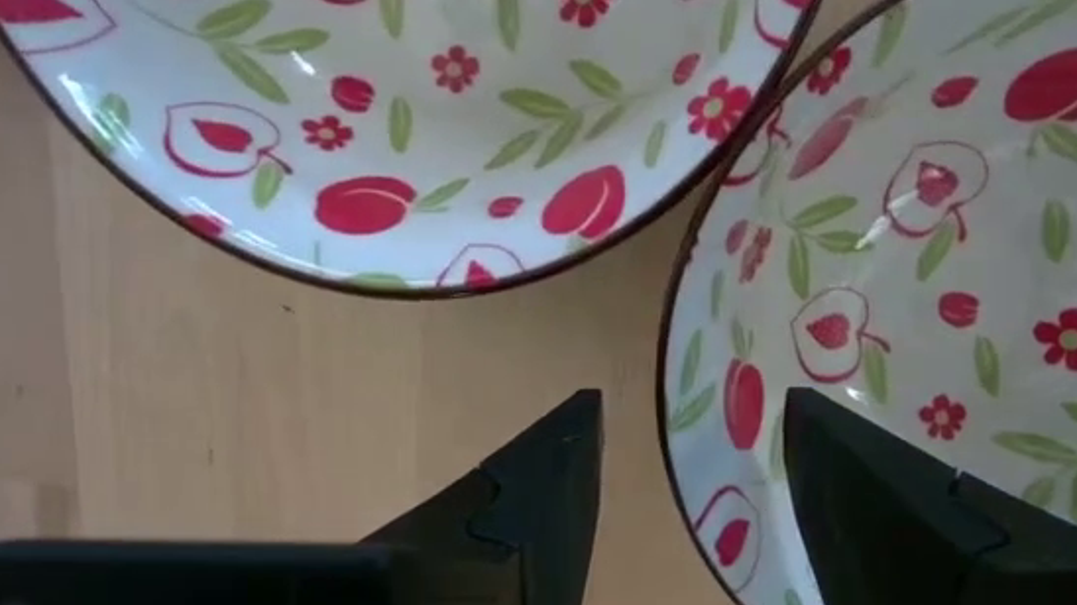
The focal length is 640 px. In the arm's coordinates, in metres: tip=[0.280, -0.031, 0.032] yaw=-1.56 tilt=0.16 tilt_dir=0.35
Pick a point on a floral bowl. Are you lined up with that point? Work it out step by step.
Floral bowl: pixel (415, 118)
Spot straight below the gripper: (674, 415)
Gap right in the picture ≈ -0.049 m
Gap up in the picture ≈ 0.052 m
Picture right, in the arm's axes = (cos(yaw), sin(yaw)) = (cos(-1.56), sin(-1.56)) = (0.011, -1.000)
Picture up, in the arm's axes = (-sin(yaw), cos(yaw)) = (1.000, 0.011)
Move = gap right × picture right + gap up × picture up = -0.049 × (0.011, -1.000) + 0.052 × (1.000, 0.011) = (0.051, 0.050) m
Goal = tip + move = (0.280, -0.031) + (0.051, 0.050) = (0.331, 0.019) m
Length of the move = √(0.051² + 0.050²) = 0.071 m
Lined up (within 0.02 m)? 0.071 ≥ 0.02, so no
